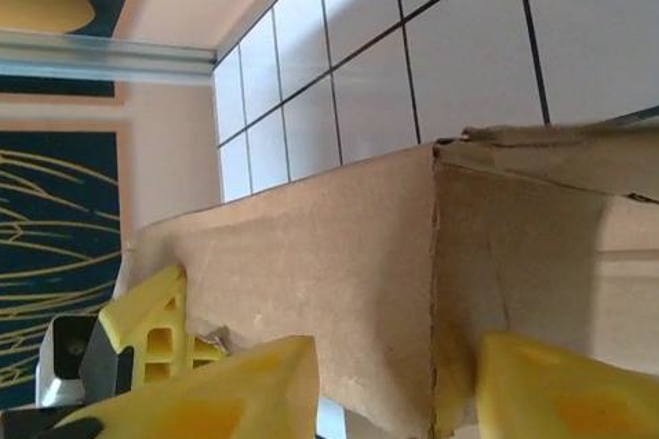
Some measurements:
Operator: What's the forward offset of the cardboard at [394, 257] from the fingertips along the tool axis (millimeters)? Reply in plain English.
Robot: Counting only the direction the gripper points, the cardboard at [394, 257] is ahead of the jaw tips by 10 mm.
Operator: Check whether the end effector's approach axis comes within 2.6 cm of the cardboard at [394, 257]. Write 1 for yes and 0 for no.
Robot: 1
